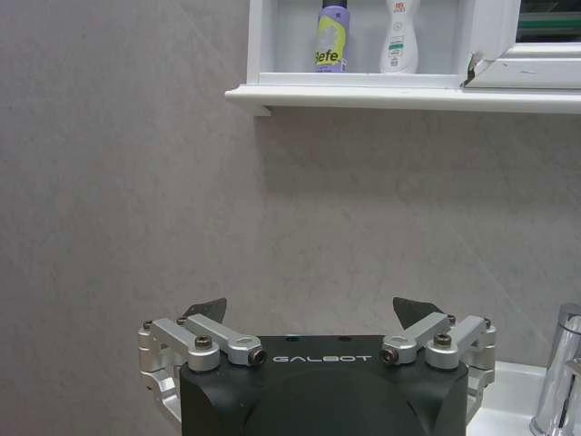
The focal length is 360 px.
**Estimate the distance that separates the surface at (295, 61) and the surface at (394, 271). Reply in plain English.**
The segment joining the surface at (295, 61) and the surface at (394, 271) has a length of 14 inches.

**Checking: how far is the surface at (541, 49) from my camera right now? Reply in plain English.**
The surface at (541, 49) is at a depth of 15 inches.

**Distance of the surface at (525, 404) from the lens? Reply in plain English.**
In this image, the depth of the surface at (525, 404) is roughly 20 inches.

